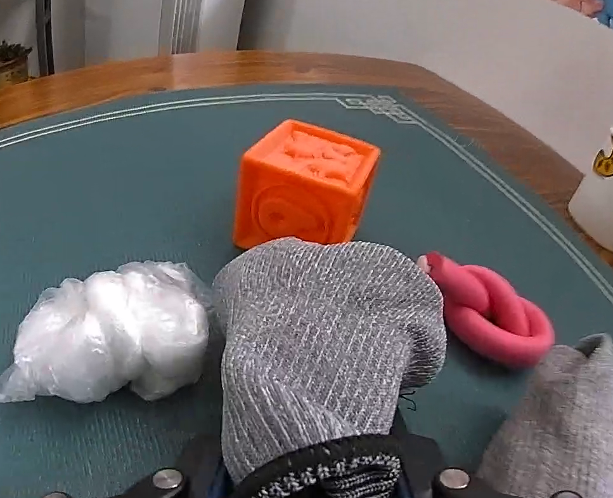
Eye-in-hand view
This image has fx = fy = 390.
range to point column 475, row 39	22.5 inches.
3D distance between the knotted pink foam tube at column 496, row 314 and point column 277, row 480	5.6 inches.
orange cube position in the image	column 305, row 186
d(point column 101, row 344, the grey glove at column 325, row 357)	2.7 inches.
point column 103, row 18-point column 249, row 456 closer to camera	Point column 249, row 456.
